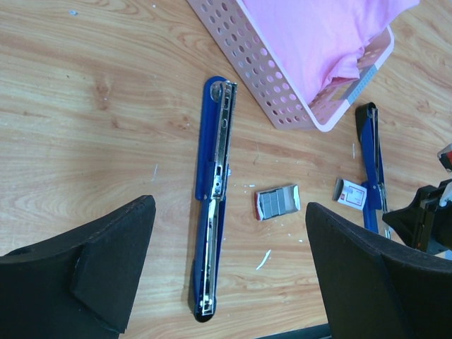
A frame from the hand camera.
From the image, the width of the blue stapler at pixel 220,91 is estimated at 0.036 m.
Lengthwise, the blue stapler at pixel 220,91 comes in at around 0.290 m.
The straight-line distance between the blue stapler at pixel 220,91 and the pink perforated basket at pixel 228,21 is 0.074 m.
